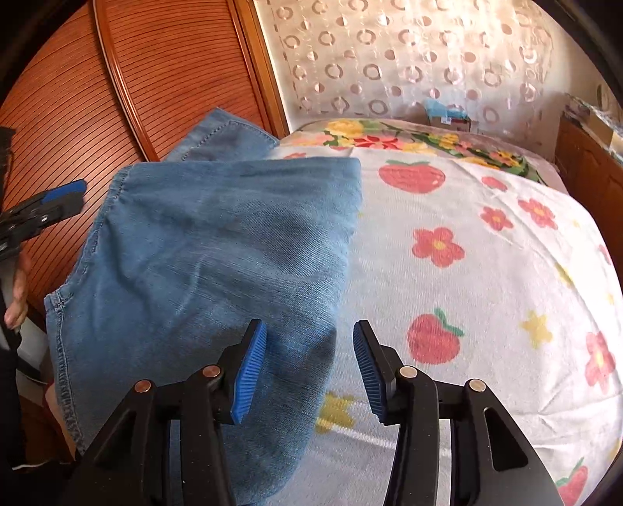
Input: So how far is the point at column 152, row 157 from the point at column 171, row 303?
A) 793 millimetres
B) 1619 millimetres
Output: A) 793 millimetres
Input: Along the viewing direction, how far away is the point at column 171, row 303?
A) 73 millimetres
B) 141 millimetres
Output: B) 141 millimetres
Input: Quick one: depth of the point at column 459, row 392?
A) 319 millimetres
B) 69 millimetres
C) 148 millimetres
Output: B) 69 millimetres
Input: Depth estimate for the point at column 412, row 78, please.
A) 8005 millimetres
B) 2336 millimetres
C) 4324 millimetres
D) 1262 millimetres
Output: D) 1262 millimetres
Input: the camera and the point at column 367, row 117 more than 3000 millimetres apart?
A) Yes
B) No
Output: B) No
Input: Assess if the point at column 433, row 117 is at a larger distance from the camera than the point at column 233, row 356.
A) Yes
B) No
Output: A) Yes
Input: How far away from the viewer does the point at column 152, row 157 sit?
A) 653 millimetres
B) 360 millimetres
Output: A) 653 millimetres
